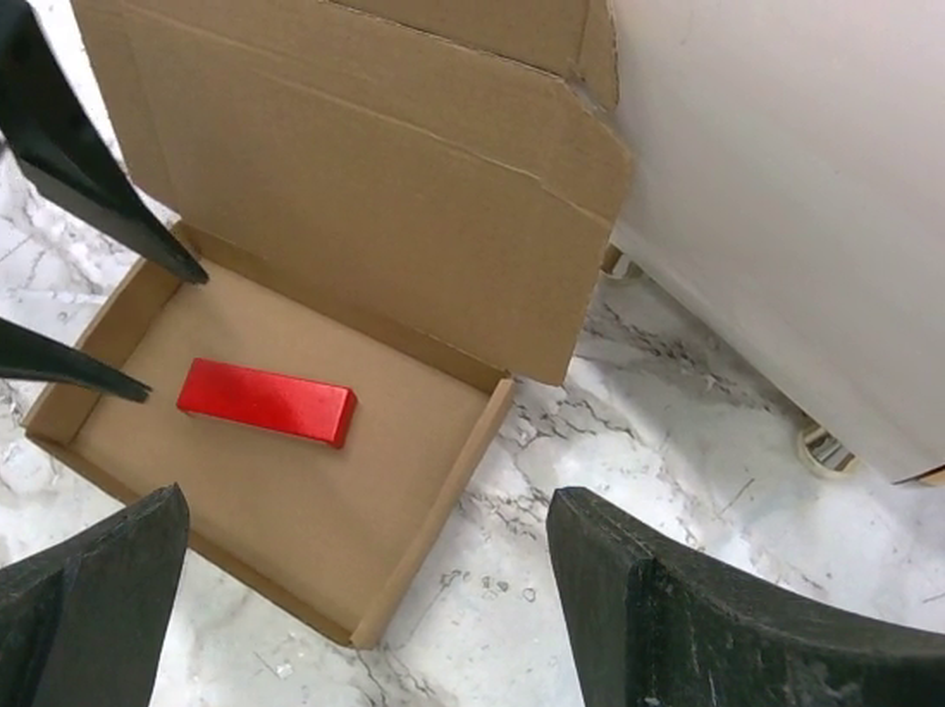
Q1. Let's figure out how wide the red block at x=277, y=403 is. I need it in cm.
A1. 2.6 centimetres

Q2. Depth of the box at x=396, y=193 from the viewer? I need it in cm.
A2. 25.5 centimetres

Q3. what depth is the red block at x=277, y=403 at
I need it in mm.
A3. 327 millimetres

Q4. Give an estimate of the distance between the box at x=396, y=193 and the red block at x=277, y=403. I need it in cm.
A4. 12.0 centimetres

